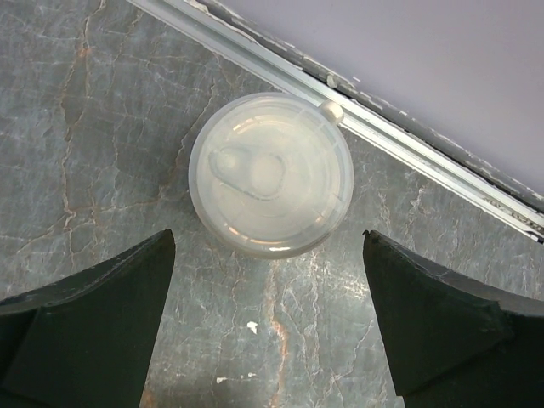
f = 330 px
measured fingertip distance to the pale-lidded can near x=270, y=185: 0.032 meters.
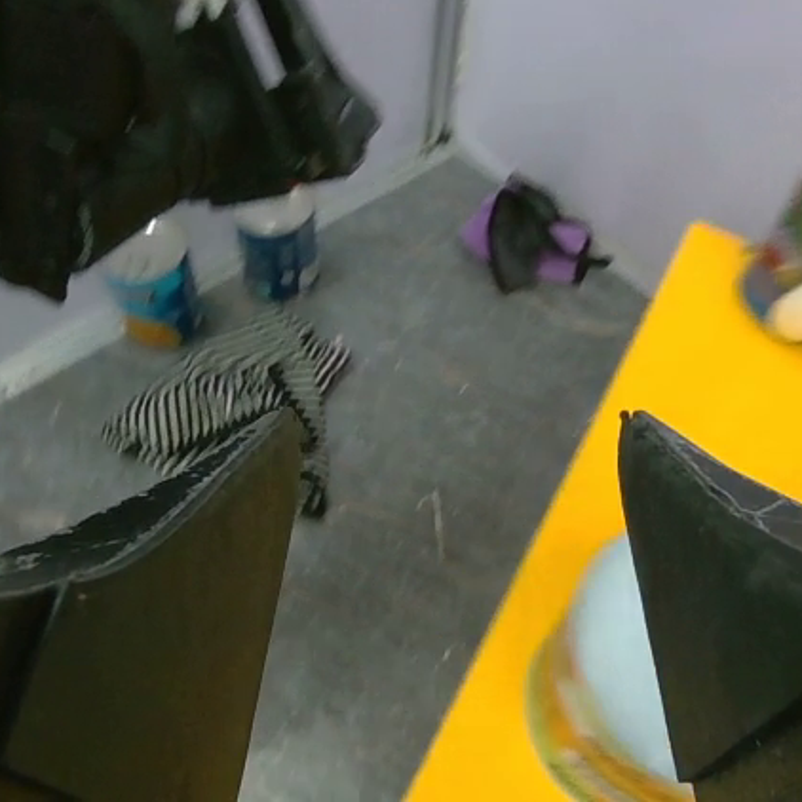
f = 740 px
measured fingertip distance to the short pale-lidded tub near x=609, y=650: 0.093 meters.
